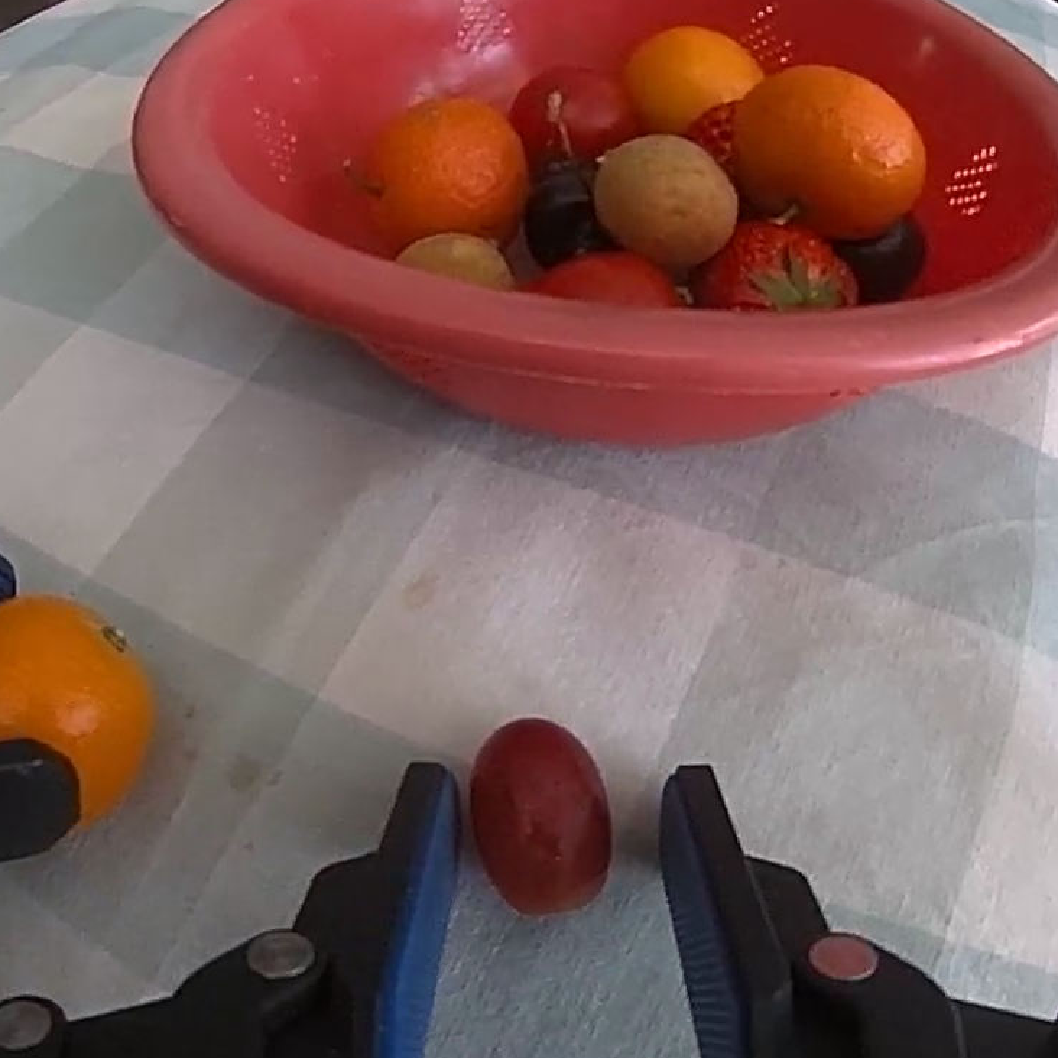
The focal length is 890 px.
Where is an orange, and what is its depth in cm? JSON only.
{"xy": [32, 693], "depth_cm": 10.2}
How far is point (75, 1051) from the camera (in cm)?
6.3
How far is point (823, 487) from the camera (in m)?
0.163
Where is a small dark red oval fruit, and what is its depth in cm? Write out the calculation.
Location: (541, 815)
Endpoints: (524, 717), (555, 914)
Size in pixels = √((555 - 524)² + (914 - 717)²) = 199 px
True size ≈ 2.8 cm
Depth = focal length × true size / size in pixels = 890 × 2.8 / 199 = 12.5 cm
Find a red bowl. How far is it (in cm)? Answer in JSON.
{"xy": [148, 158], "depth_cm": 12.7}
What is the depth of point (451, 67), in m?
0.212
